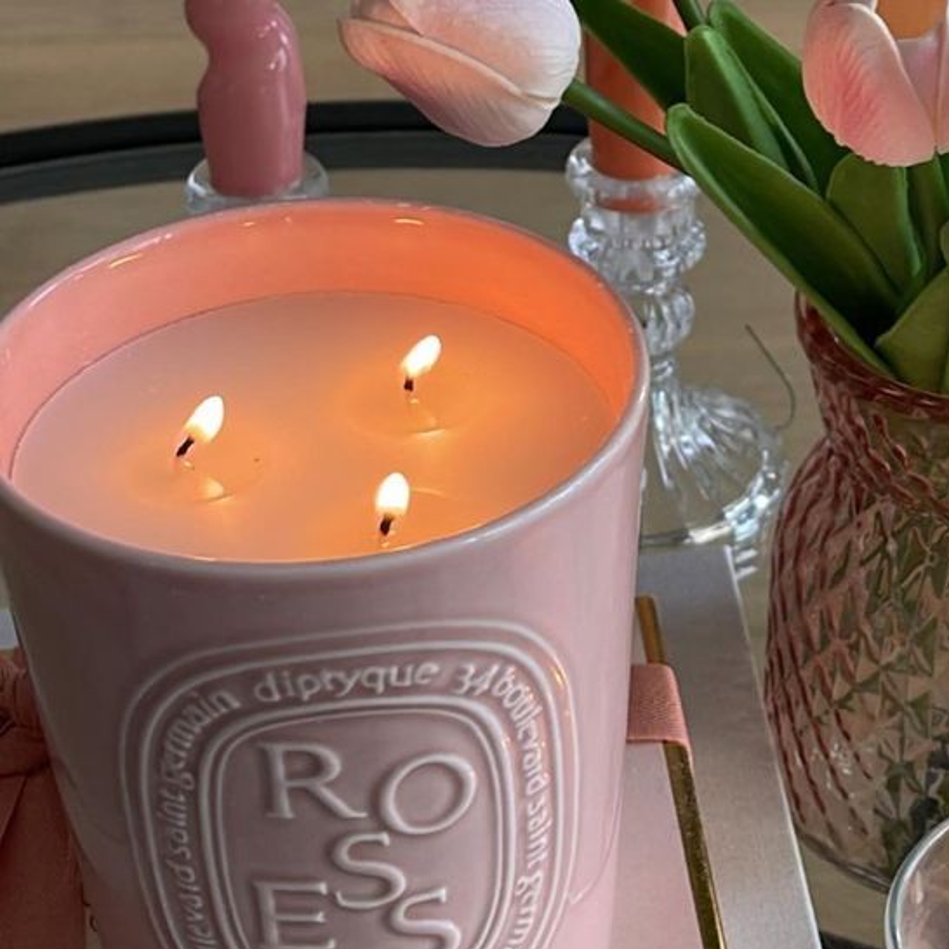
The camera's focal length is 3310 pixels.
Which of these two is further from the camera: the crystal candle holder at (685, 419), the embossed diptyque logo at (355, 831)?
The crystal candle holder.
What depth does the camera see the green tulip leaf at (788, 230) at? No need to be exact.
About 0.71 m.
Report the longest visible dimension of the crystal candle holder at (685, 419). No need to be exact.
About 0.13 m.
